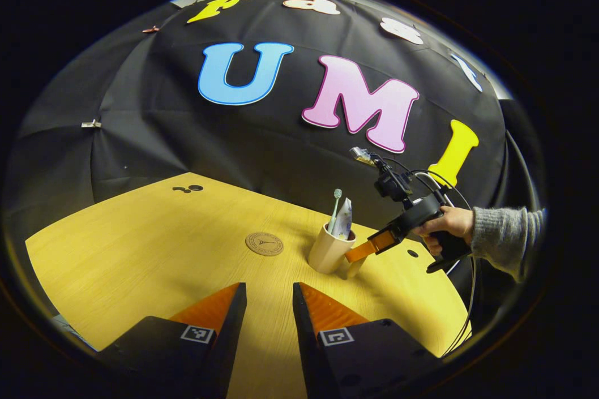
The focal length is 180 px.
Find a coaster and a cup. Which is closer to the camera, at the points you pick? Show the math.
Coaster: at (264, 244), depth ≈ 42.3 cm
Cup: at (328, 253), depth ≈ 34.2 cm
Depths: 34.2 < 42.3
Closer: cup
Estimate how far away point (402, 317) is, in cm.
24.6
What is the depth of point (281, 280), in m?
0.326
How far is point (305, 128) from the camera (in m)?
0.509
